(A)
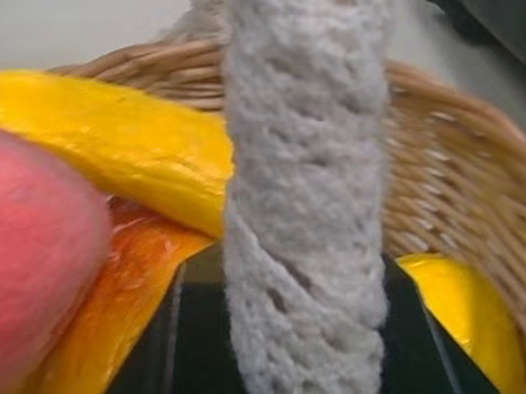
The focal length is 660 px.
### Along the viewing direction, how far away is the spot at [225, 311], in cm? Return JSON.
{"value_cm": 7.0}

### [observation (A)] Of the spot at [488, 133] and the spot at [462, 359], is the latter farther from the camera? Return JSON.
{"value": false}

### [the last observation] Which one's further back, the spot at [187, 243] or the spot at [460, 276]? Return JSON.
{"value": "spot at [460, 276]"}

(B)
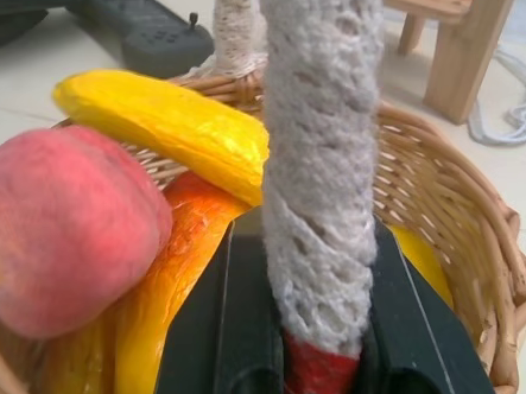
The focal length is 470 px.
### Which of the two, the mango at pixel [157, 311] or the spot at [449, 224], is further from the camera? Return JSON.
{"value": "spot at [449, 224]"}

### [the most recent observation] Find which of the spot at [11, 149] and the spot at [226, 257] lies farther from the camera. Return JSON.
{"value": "spot at [11, 149]"}

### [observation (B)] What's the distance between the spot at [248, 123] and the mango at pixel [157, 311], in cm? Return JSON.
{"value_cm": 9.1}

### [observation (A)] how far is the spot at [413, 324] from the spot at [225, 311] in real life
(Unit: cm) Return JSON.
{"value_cm": 2.0}

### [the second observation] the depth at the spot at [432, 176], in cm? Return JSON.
{"value_cm": 22.6}

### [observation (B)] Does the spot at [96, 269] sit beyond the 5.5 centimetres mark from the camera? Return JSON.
{"value": true}

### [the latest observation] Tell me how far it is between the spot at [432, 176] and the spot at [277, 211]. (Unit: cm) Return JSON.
{"value_cm": 18.6}

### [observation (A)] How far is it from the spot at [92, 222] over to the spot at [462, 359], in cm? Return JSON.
{"value_cm": 9.3}

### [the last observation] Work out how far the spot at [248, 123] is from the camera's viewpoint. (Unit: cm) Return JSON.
{"value_cm": 20.9}

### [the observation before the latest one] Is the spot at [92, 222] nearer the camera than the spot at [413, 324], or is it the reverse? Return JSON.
{"value": "spot at [413, 324]"}

